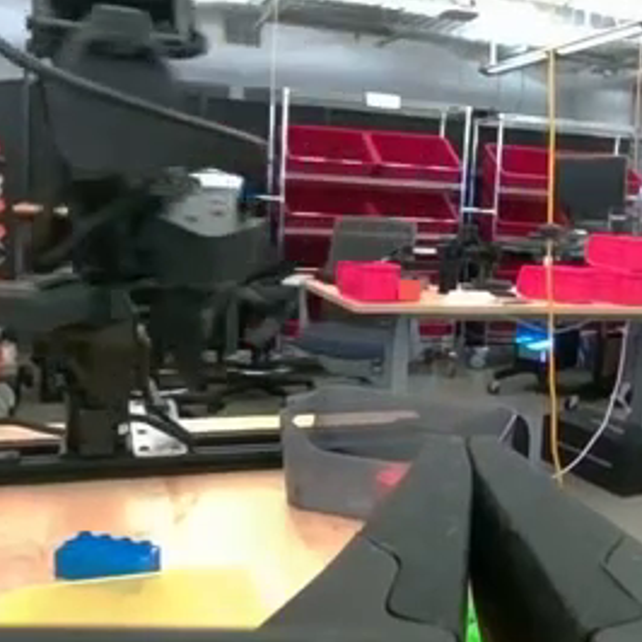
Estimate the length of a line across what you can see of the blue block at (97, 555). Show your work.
True size ≈ 6.7 cm
Endpoints: (56, 555), (158, 555)
Size in the image = 158 - 56 = 102 px
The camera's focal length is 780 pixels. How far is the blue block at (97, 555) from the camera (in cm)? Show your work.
Depth = focal length * true size / size in the image = 780 * 6.7 / 102 = 51.2 cm
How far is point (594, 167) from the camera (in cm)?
391.5
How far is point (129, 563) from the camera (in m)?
0.51
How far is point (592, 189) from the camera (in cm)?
392.3
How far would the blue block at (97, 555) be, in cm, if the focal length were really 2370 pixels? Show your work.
Depth = focal length * true size / size in the image = 2370 * 6.7 / 102 = 155.7 cm
